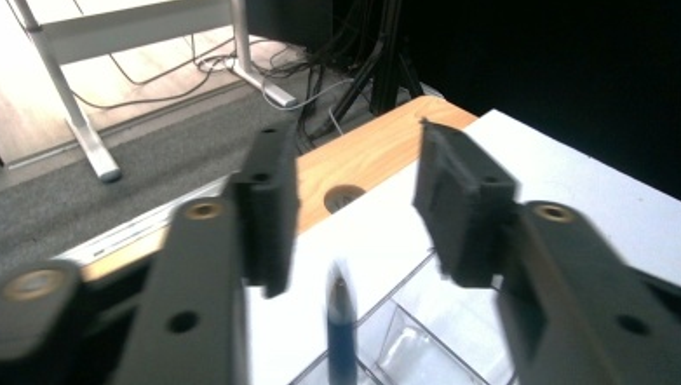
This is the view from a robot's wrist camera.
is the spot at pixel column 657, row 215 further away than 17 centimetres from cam yes
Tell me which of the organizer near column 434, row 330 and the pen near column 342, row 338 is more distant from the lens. organizer
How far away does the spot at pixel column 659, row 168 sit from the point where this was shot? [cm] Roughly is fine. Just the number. 94
